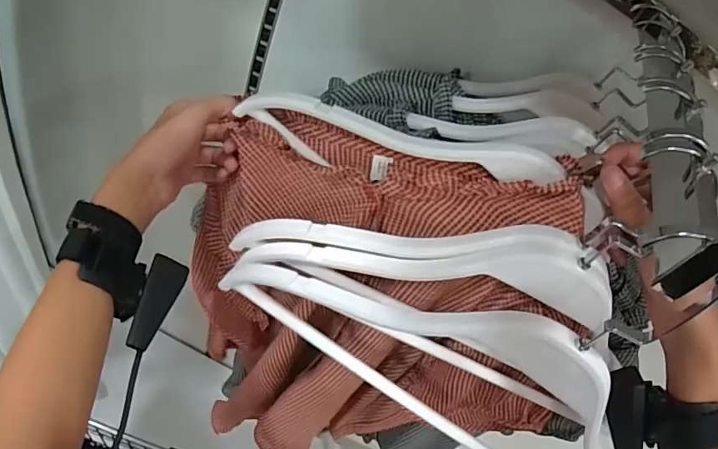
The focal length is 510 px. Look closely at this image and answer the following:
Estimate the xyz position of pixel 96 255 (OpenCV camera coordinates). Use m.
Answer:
(-0.168, 0.013, 0.298)

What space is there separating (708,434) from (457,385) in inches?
9.86

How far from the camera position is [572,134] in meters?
0.362

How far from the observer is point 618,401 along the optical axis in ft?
0.965

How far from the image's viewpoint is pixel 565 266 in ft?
0.909

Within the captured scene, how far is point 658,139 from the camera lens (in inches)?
8.72

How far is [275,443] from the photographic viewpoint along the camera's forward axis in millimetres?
621

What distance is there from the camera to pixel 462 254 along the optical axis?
301 millimetres

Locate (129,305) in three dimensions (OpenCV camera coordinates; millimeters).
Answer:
(-159, 50, 324)

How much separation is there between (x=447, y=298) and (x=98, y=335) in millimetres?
270

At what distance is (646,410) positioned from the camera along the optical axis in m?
0.280

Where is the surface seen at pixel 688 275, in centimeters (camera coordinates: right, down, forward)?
(12.7, 1.5, 16.9)

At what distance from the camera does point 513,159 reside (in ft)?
1.059

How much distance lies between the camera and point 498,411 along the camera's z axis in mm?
453

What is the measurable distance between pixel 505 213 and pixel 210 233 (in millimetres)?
275
